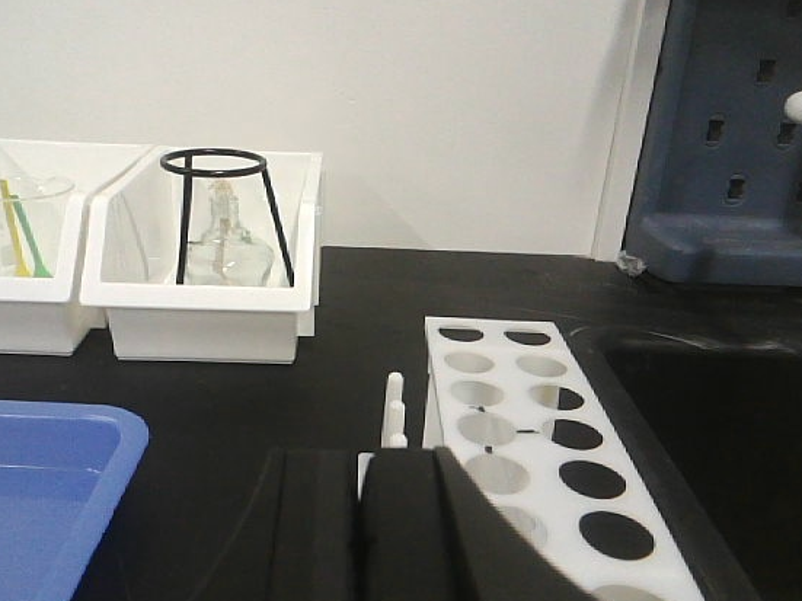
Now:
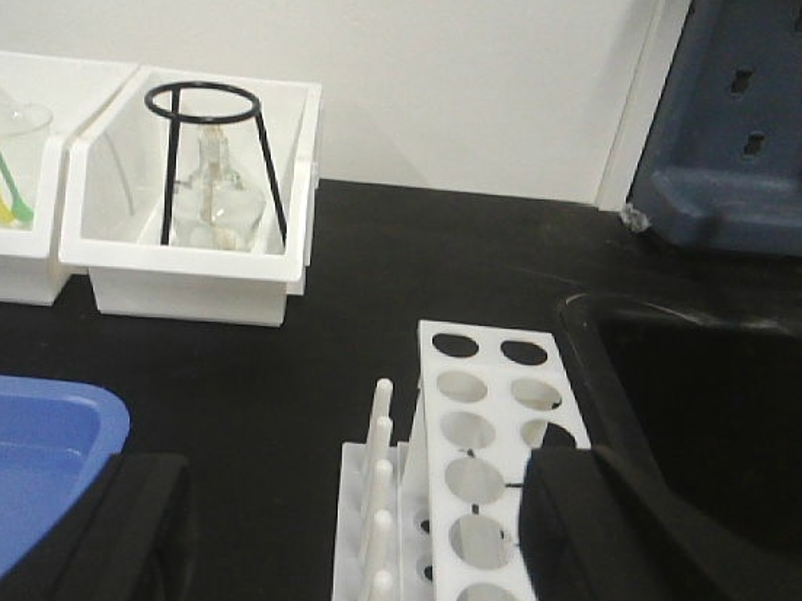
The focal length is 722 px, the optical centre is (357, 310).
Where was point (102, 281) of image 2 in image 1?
[120, 325]
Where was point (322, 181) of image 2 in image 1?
[327, 246]
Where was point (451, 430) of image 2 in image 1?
[461, 394]
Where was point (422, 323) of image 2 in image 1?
[428, 319]
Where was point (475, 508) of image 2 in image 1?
[488, 449]
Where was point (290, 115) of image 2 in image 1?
[294, 181]
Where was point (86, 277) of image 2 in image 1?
[105, 329]
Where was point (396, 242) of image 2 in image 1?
[401, 293]
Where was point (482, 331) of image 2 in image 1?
[486, 322]
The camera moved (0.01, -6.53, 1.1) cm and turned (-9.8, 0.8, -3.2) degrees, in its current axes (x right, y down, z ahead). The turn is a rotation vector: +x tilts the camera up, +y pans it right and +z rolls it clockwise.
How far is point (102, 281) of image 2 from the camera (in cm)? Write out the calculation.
Same point in image 1: (120, 325)
Lens distortion: small
Corrected for the turn = (120, 325) rotated by (9.8, -0.8, 3.2) degrees = (109, 187)
Disparity in y = 187 - 281 = -94 px
Pixels from centre = 187 - 310 = -123 px
Depth = (focal length × move down - pixels from centre × move ahead) / disparity = (722 × (-6.53) - (-123) × 1.1) / (-94) = (-4714.66 - (-135.3)) / (-94) = -4579.36 / (-94) = 48.7 cm
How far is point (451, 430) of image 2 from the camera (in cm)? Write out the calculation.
Same point in image 1: (461, 394)
Lens distortion: small
Corrected for the turn = (461, 394) rotated by (9.8, -0.8, 3.2) degrees = (449, 275)
Disparity in y = 275 - 430 = -155 px
Pixels from centre = 275 - 310 = -35 px
Depth = (focal length × move down - pixels from centre × move ahead) / disparity = (722 × (-6.53) - (-35) × 1.1) / (-155) = (-4714.66 - (-38.5)) / (-155) = -4676.16 / (-155) = 30.2 cm
